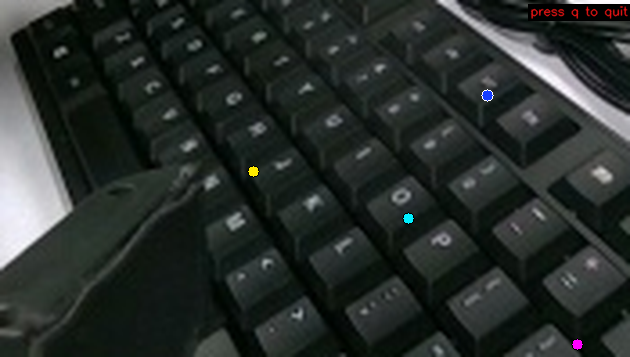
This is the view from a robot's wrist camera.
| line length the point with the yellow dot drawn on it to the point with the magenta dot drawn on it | 10.4 centimetres. |
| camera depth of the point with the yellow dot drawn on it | 22.5 centimetres. |
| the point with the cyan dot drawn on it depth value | 19.0 centimetres. |
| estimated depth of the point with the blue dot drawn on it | 20.8 centimetres. |
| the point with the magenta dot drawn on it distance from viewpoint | 15.8 centimetres. |
